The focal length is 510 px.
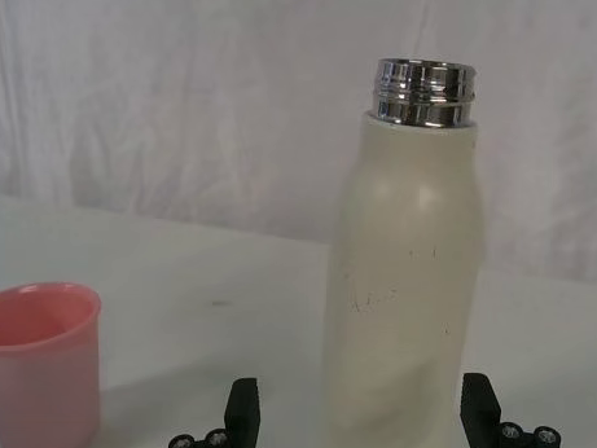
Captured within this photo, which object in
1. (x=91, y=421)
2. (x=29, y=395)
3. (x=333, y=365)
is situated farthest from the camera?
(x=91, y=421)

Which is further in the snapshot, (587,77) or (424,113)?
(587,77)

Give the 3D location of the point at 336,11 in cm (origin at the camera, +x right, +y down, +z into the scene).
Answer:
(4.3, -23.9, 56.9)

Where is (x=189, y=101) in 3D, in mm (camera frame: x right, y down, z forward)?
(-136, -155, 658)

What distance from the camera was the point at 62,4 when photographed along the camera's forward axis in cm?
67.1

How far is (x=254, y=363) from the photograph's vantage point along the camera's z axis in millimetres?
385

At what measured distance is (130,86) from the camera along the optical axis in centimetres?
67.7

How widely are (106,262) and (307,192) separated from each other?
0.246 meters

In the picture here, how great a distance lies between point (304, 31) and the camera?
587 mm

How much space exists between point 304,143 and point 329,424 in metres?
0.434

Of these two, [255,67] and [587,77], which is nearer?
[587,77]

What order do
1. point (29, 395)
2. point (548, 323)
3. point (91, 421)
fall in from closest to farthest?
point (29, 395) → point (91, 421) → point (548, 323)

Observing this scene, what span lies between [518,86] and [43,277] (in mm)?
523

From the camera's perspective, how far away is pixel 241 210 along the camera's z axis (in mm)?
685

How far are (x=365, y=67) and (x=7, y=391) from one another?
46.3 cm

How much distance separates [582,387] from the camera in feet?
1.172

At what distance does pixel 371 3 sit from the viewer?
0.555 meters

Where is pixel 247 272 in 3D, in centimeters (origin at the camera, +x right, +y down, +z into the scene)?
(-5.0, 4.9, 52.2)

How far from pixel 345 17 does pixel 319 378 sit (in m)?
0.399

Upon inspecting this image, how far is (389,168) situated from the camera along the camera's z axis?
0.189 meters

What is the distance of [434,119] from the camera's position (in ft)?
0.592

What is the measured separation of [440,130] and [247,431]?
120 mm
